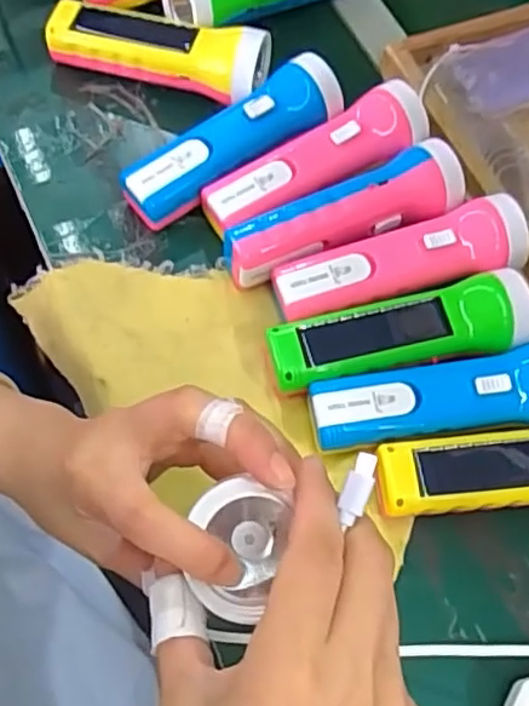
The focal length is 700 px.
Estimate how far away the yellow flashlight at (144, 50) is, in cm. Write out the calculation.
Opposite edges: (44, 35), (269, 70)
Real size ≈ 16.7 cm
Apparent size = sqrt((269 - 44)^2 + (70 - 35)^2) = 228 px
Distance from the camera = focal length * real size / apparent size = 700 * 16.7 / 228 = 51.3 cm
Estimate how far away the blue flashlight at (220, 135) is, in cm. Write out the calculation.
Opposite edges: (131, 209), (334, 73)
Real size ≈ 17.1 cm
Apparent size = sqrt((334 - 131)^2 + (209 - 73)^2) = 244 px
Distance from the camera = focal length * real size / apparent size = 700 * 17.1 / 244 = 49.1 cm
